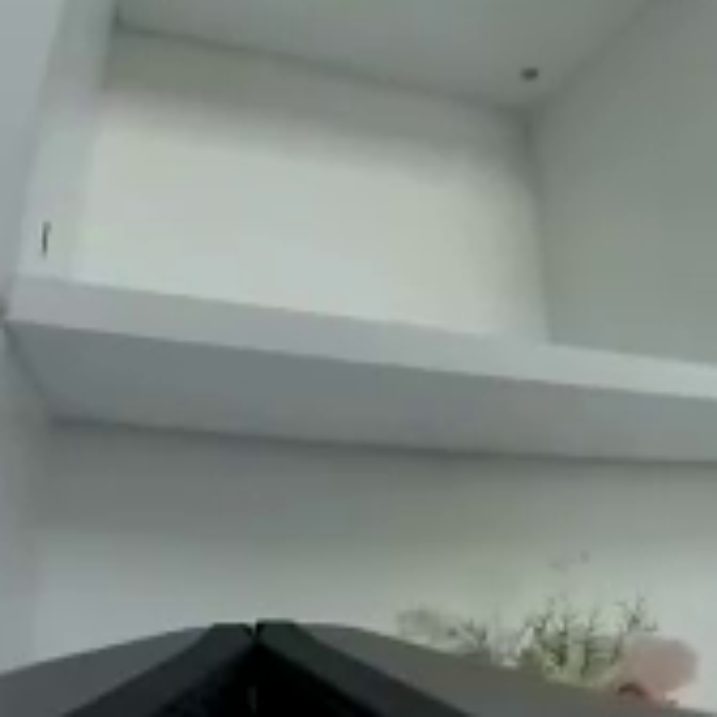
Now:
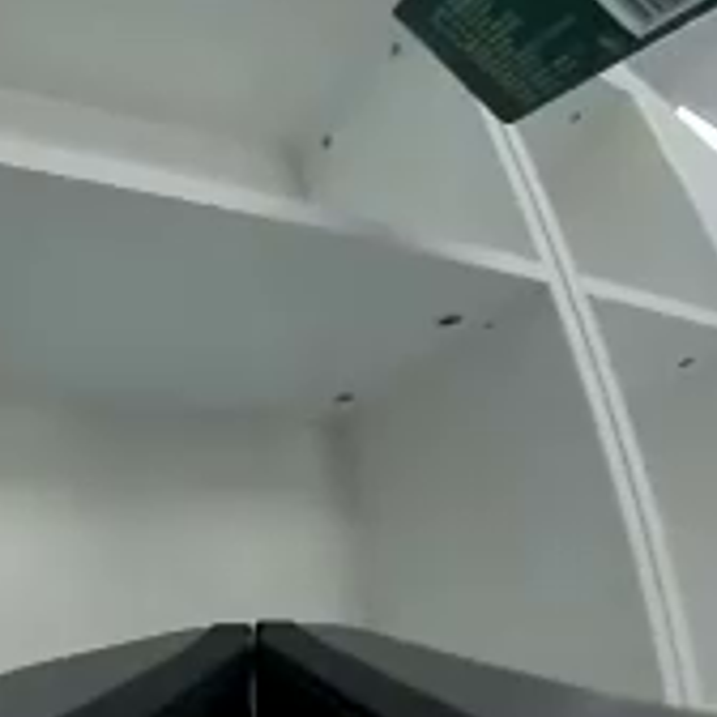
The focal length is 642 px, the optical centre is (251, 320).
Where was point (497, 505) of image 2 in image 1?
[669, 147]
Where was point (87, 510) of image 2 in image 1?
[303, 145]
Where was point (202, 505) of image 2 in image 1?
[401, 159]
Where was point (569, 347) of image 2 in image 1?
out of view
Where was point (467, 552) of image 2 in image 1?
[640, 196]
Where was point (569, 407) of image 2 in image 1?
out of view
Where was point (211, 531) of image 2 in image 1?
[407, 180]
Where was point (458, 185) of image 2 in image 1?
out of view
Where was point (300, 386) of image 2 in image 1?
[494, 57]
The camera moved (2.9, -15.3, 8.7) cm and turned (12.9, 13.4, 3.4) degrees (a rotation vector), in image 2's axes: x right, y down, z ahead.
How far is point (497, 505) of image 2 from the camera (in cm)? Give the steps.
Same point in image 1: (669, 147)
Lens distortion: too large to triangulate
Depth by eye: about 38.1 cm
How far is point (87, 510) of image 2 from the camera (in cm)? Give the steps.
Same point in image 1: (303, 145)
Lens distortion: too large to triangulate
Depth by eye: about 42.6 cm
